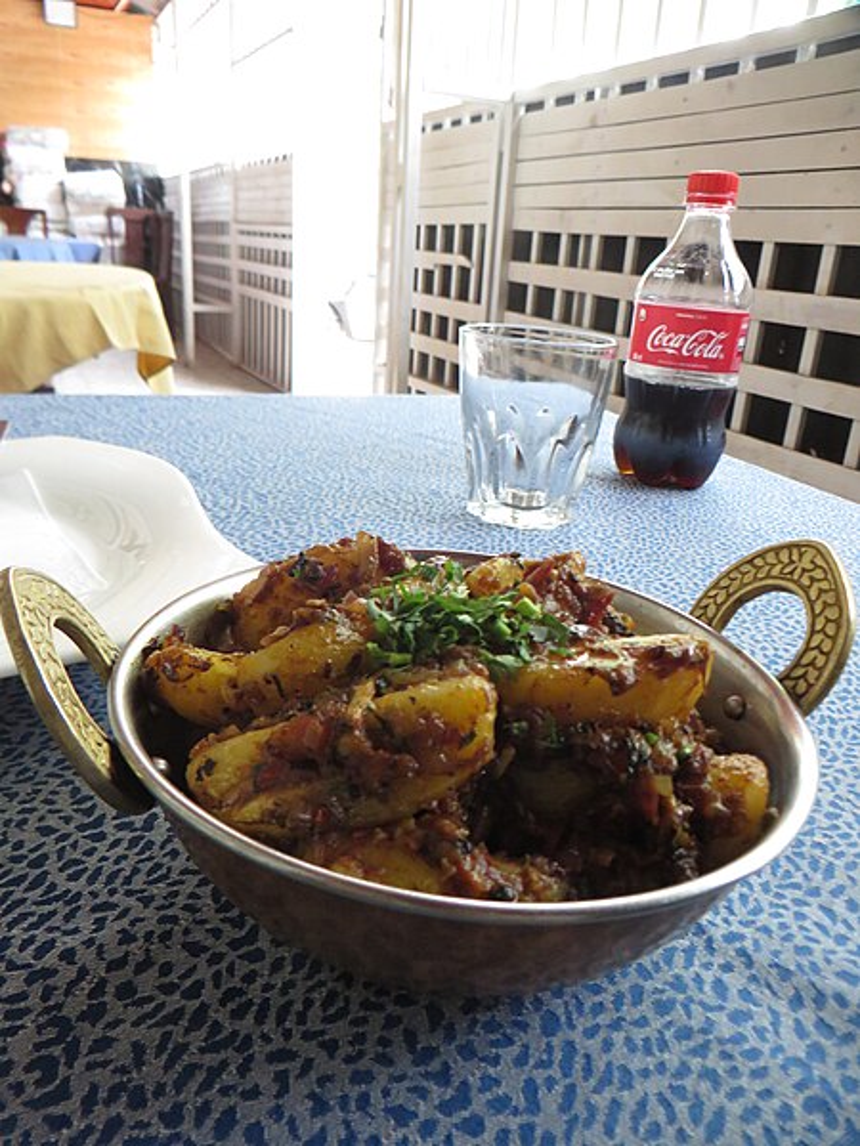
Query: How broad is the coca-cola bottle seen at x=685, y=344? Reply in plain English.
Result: To grasp the coca-cola bottle seen at x=685, y=344, the gripper must open about 6.5 cm.
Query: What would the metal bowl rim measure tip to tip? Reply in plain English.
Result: Tip to tip, the metal bowl rim measures about 13.4 cm.
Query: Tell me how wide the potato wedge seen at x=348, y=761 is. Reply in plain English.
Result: Edge to edge, the potato wedge seen at x=348, y=761 spans 2.7 cm.
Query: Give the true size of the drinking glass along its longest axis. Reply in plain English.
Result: Taking its longest dimension, the drinking glass measures about 10.3 cm.
